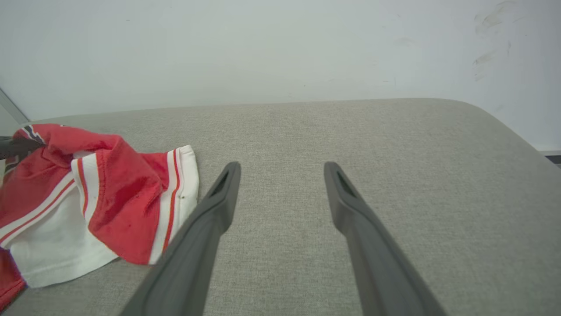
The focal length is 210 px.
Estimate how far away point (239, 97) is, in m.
0.591
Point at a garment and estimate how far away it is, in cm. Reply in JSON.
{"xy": [98, 199], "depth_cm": 18.6}
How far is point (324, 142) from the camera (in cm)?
30.2
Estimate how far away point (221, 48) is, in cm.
51.7
